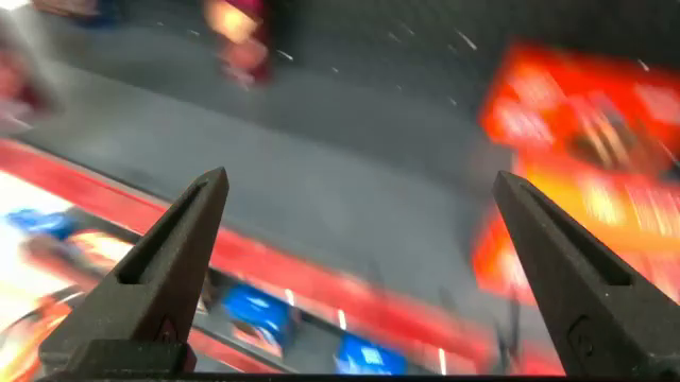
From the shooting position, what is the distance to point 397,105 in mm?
466

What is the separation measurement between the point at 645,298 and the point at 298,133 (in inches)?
14.70

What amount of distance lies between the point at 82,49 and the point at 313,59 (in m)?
0.34

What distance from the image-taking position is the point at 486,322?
10.84 inches

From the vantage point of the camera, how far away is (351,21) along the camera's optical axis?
1.607 feet

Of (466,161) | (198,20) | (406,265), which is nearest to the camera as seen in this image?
(406,265)

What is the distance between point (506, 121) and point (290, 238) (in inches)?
11.81

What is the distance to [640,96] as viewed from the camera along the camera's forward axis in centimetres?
37.0

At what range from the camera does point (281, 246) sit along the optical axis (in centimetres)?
31.1

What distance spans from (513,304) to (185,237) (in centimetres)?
28.3

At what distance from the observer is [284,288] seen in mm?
320

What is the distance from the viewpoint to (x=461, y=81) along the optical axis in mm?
496

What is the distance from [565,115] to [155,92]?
50.4 cm

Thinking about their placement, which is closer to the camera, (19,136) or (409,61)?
(19,136)

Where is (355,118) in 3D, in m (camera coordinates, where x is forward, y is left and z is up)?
(0.442, -0.020, 0.092)

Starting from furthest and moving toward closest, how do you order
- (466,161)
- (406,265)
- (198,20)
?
(198,20)
(466,161)
(406,265)

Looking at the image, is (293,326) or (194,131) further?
(293,326)

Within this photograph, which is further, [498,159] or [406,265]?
[498,159]

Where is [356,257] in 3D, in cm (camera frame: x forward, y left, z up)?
(30.8, -1.5, -5.9)

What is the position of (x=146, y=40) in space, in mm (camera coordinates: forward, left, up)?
(535, 300, 233)

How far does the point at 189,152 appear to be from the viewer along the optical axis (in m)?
0.38

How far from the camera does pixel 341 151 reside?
0.40m

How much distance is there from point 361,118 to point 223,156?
0.18 meters
